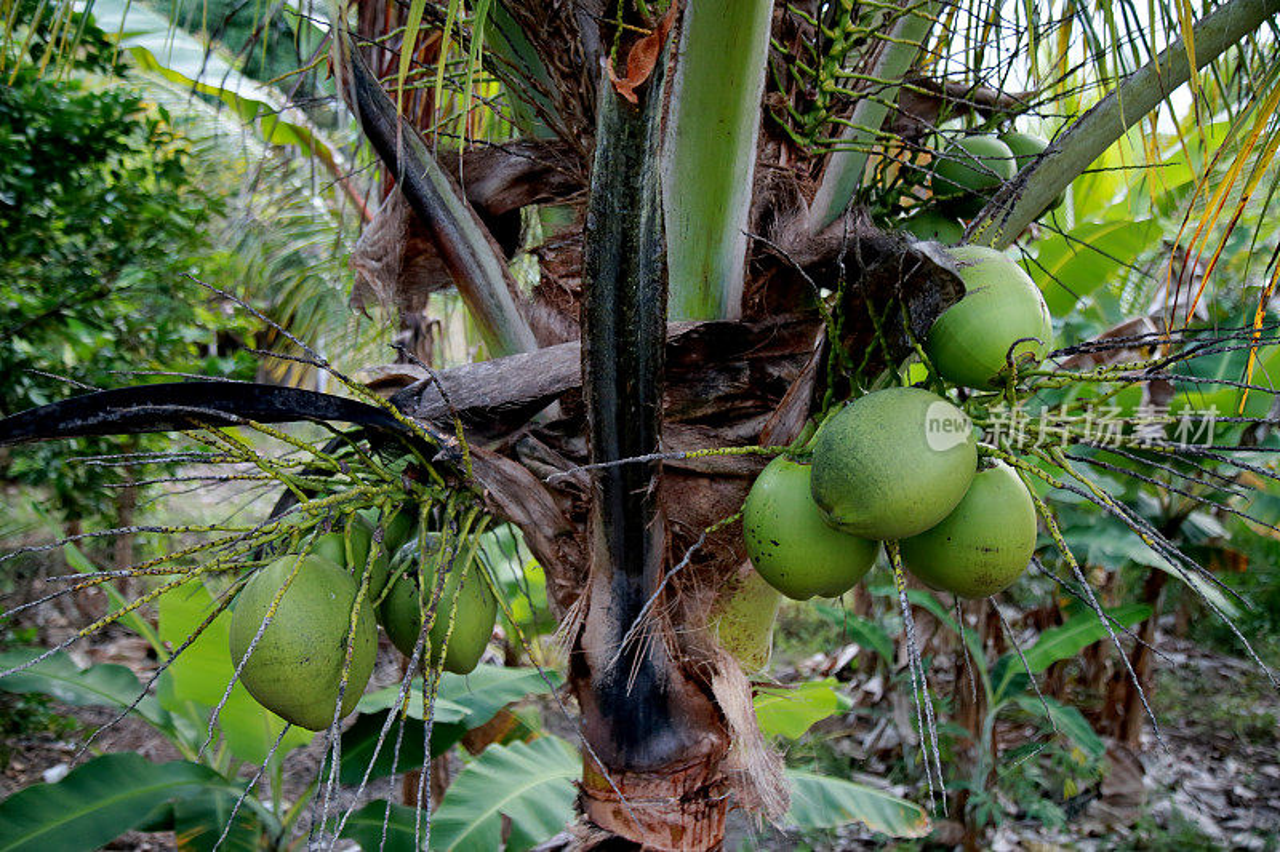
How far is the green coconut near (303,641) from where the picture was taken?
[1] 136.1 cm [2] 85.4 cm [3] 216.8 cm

1

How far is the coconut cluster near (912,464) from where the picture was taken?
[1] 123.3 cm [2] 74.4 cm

1

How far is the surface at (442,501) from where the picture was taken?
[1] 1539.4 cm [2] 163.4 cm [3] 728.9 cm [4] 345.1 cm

2

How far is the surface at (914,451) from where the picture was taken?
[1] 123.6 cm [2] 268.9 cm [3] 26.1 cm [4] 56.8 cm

1

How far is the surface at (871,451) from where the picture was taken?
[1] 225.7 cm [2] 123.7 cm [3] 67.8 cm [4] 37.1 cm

2

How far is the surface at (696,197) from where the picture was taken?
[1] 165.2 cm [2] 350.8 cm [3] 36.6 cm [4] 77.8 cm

1

